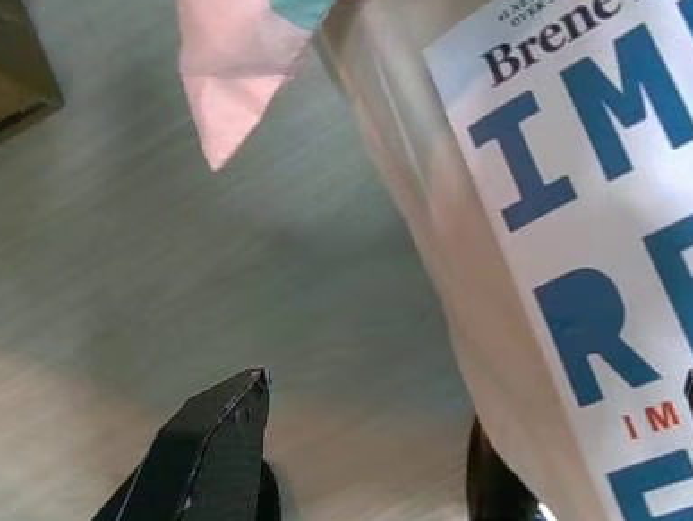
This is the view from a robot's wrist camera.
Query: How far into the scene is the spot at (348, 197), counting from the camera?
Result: 27.4 in.
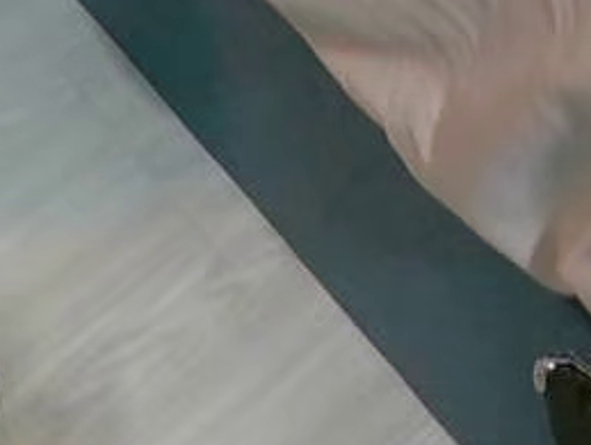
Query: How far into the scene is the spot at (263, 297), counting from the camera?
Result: 25.1 in.
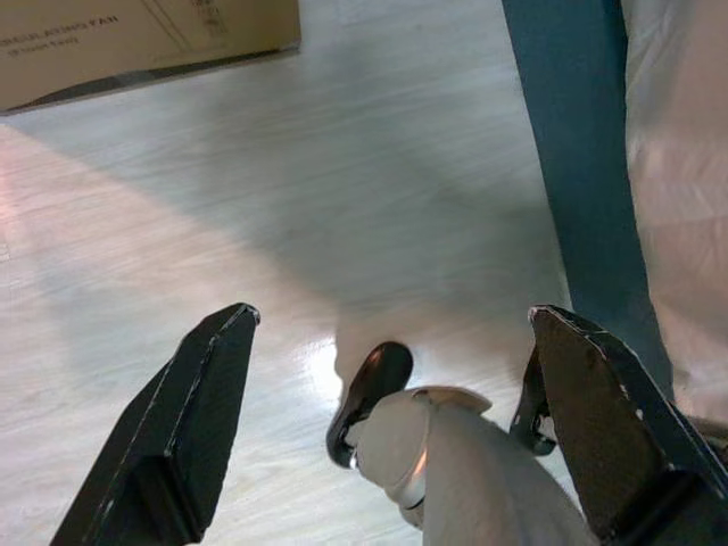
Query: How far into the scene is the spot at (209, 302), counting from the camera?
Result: 25.6 in.
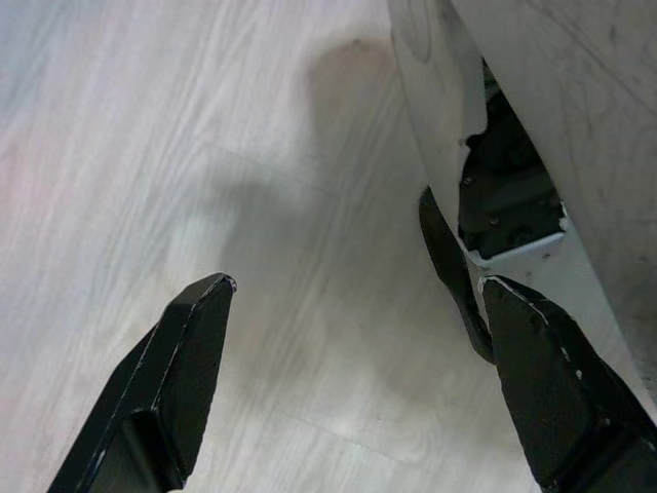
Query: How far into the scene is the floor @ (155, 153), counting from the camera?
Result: 17.8 in.
